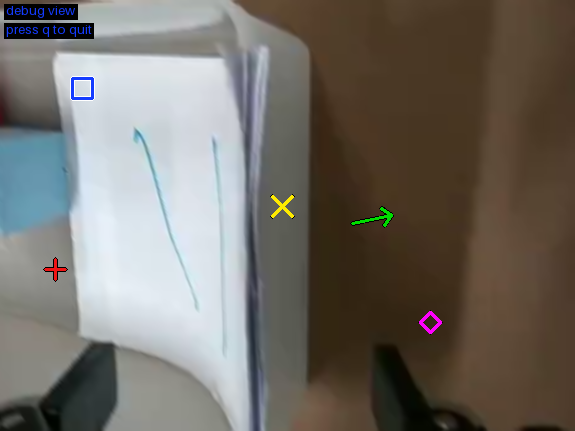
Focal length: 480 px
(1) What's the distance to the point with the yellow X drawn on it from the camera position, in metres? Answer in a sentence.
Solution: The estimated depth of the point with the yellow X drawn on it from the camera is 0.227 meters.
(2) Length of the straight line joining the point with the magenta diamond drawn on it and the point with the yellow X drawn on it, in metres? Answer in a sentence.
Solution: distance from the point with the magenta diamond drawn on it to the point with the yellow X drawn on it is roughly 0.115 meters
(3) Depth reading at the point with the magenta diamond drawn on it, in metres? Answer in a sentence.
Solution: Seen from the camera, the point with the magenta diamond drawn on it lies at a depth of 0.275 meters.
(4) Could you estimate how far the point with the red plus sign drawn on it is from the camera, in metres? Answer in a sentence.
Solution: The point with the red plus sign drawn on it lies at roughly 0.371 meters from the camera.
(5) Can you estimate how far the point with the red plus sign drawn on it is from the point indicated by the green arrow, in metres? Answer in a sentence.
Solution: Measured point to point, the point indicated by the green arrow and the point with the red plus sign drawn on it are 0.265 meters apart.
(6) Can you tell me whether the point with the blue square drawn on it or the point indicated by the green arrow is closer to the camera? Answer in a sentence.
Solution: Comparing the point with the blue square drawn on it and the point indicated by the green arrow, the smaller distance from the camera belongs to the point indicated by the green arrow.
